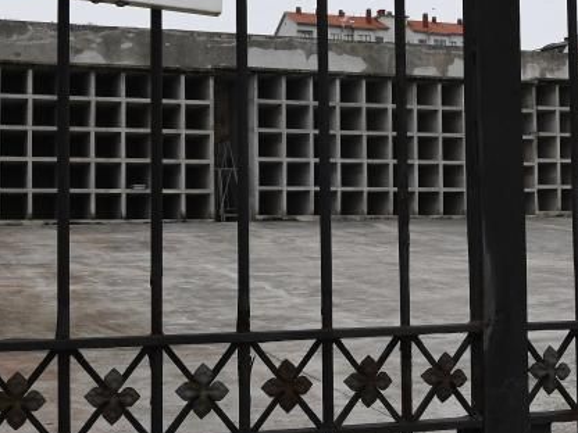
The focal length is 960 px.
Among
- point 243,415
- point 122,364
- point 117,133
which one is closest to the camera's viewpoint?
point 243,415

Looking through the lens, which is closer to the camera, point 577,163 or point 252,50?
point 577,163

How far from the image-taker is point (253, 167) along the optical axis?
717 inches

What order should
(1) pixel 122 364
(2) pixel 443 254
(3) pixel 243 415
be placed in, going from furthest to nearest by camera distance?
1. (2) pixel 443 254
2. (1) pixel 122 364
3. (3) pixel 243 415

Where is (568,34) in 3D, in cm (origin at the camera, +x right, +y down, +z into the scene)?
(56, -37, 189)

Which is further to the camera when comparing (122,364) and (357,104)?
(357,104)

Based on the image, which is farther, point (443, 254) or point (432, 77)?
point (432, 77)

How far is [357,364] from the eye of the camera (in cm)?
168

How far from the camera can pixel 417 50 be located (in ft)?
59.8

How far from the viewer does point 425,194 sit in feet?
60.2

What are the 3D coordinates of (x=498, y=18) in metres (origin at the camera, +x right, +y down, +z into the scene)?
(0.39, -0.37, 1.75)

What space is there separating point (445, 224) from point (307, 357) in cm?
1618

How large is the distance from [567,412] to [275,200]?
16180mm

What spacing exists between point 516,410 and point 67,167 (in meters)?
0.90

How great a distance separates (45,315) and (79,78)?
27.3 ft

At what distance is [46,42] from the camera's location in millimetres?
16200

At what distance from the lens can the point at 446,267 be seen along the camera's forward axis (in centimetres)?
1210

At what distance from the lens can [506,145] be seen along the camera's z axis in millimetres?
1723

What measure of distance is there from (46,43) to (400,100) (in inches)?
603

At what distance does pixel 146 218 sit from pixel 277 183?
2467mm

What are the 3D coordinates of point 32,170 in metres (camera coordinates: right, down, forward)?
(-4.18, -0.77, 15.73)

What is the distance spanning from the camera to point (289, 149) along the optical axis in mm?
18114

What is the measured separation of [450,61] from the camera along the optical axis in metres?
18.7
